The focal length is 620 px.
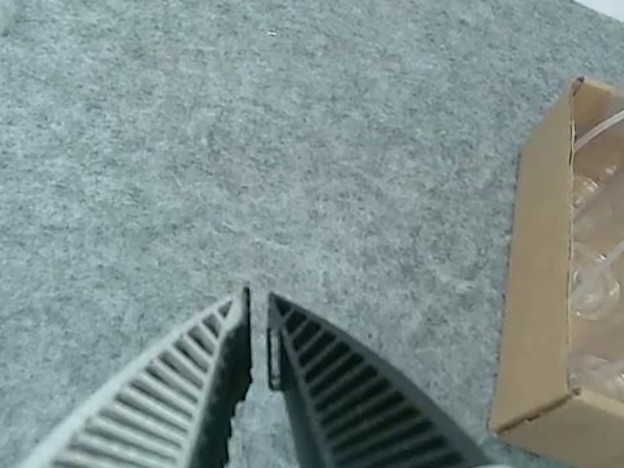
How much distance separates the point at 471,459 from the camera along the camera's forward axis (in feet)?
0.293

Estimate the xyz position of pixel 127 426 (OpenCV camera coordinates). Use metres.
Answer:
(-0.028, 0.030, 0.097)

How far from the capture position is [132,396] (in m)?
0.103

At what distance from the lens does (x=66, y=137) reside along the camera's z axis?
10.55 inches

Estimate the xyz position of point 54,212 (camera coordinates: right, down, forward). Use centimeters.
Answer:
(-10.5, -0.9, 25.4)

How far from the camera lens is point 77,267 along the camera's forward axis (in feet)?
0.814

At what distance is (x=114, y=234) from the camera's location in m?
0.256

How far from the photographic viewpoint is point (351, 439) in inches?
3.77

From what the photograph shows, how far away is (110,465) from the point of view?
0.290ft

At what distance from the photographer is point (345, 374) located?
0.363ft

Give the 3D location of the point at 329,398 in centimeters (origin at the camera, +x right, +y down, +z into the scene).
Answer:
(0.3, 2.8, 10.5)

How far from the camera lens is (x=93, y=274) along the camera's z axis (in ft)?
0.815
